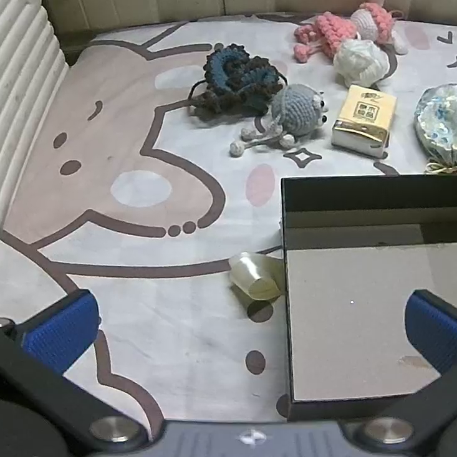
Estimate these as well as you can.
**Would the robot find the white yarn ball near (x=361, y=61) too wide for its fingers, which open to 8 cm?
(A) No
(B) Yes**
A

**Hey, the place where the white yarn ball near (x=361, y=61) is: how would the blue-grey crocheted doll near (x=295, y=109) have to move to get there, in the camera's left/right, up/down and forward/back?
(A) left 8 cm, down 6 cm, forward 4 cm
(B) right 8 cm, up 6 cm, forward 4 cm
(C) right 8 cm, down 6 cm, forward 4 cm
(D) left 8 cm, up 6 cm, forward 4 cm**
B

